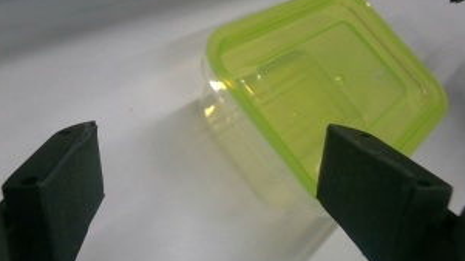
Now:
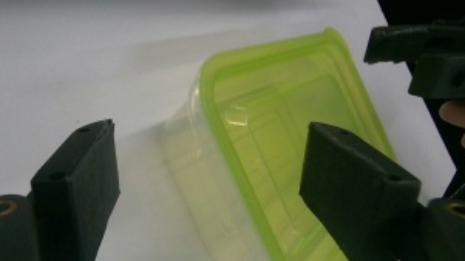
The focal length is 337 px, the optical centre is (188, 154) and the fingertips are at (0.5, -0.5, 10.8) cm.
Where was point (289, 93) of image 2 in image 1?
[304, 46]
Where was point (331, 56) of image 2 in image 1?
[342, 4]
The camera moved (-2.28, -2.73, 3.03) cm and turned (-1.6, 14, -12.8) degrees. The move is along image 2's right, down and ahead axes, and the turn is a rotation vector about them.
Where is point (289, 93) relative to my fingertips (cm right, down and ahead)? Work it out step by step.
Same point in image 1: (304, 46)
Lens distortion: small
With the camera's turn undone = (304, 46) rotated by (1.6, -14, 12.8) degrees = (239, 60)
Disparity in x = 239 - 289 = -50 px
Pixels from centre = 239 - 188 = 51 px
Depth = (focal length * move right - pixels from centre * move ahead) / disparity = (337 * (-2.28) - 51 * 3.03) / (-50) = (-768.36 - 154.53) / (-50) = -922.89 / (-50) = 18.5 cm
Right of the camera = (x - centre x) * depth / focal length = (289 - 188) * 18.5 / 337 = 5.5 cm
Down from the camera = (y - centre y) * depth / focal length = (93 - 154) * 18.5 / 337 = -3.3 cm
From the fingertips = (right, down, depth) - fingertips = (5.5, -3.3, 18.5) - (0.5, -0.5, 10.8) = (5.0, -2.8, 7.7) cm
Between the fingers? no
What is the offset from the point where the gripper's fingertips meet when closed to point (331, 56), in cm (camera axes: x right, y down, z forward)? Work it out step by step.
Same point in image 1: (342, 4)
Lens distortion: small
With the camera's turn undone = (342, 4) rotated by (1.6, -14, 12.8) degrees = (280, 32)
Disparity in x = 280 - 331 = -51 px
Pixels from centre = 280 - 188 = 92 px
Depth = (focal length * move right - pixels from centre * move ahead) / disparity = (337 * (-2.28) - 92 * 3.03) / (-51) = (-768.36 - 278.76) / (-51) = -1047.12 / (-51) = 20.5 cm
Right of the camera = (x - centre x) * depth / focal length = (331 - 188) * 20.5 / 337 = 8.7 cm
Down from the camera = (y - centre y) * depth / focal length = (56 - 154) * 20.5 / 337 = -6.0 cm
From the fingertips = (right, down, depth) - fingertips = (8.7, -6.0, 20.5) - (0.5, -0.5, 10.8) = (8.2, -5.5, 9.7) cm
Between the fingers? no
